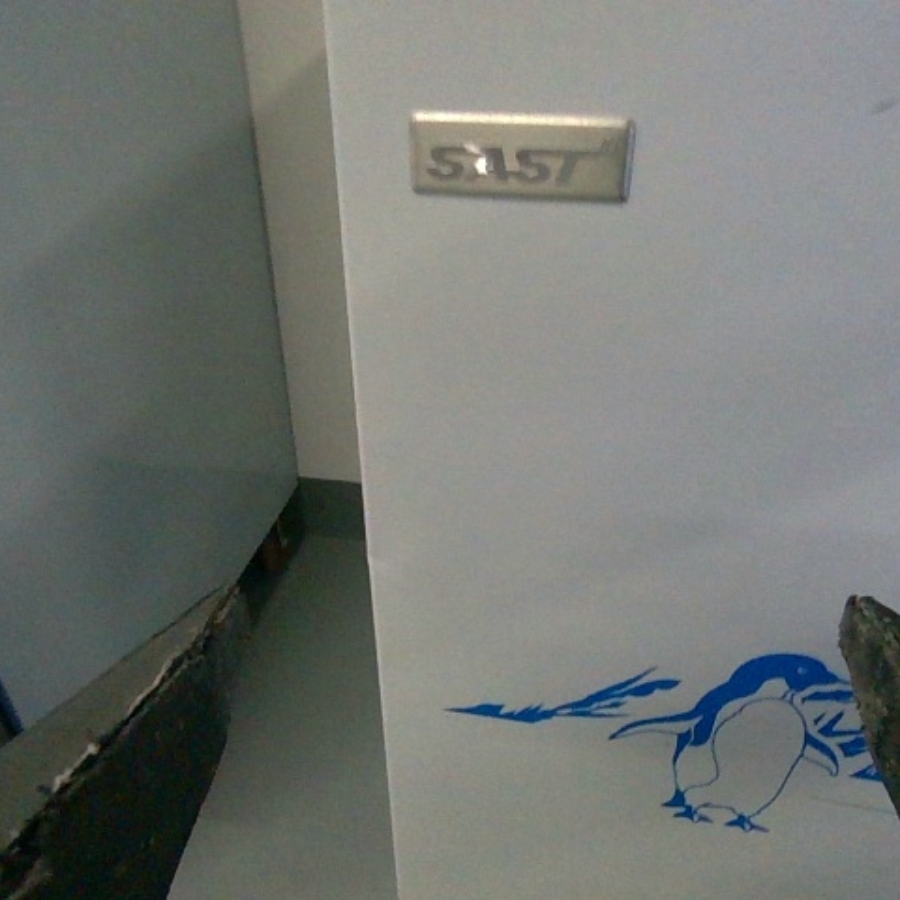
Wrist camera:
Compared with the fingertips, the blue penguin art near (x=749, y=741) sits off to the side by 12.7 cm right.
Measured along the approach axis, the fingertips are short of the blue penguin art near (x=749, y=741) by 17.3 cm.
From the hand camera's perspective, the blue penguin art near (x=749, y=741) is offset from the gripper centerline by 23.6 cm down.
